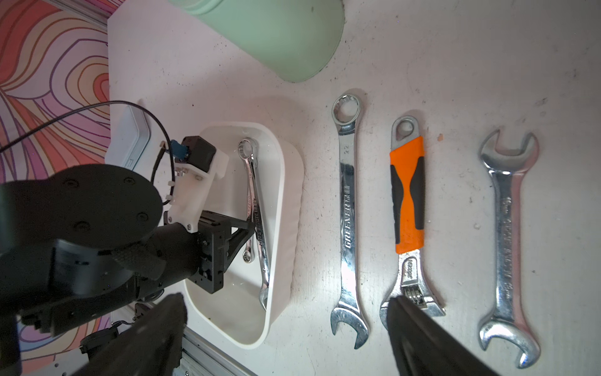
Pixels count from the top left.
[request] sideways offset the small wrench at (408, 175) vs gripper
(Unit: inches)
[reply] Roughly 4.2 in right.
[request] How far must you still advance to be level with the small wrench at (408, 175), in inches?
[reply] Approx. 4.8 in.
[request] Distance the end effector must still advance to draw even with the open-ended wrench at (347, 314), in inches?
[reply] 3.7 in forward.
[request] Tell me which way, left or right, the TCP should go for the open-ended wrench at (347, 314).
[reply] right
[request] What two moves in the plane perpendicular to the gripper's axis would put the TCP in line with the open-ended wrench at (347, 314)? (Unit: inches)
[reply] You'd move 2.4 in right and 5.5 in down.
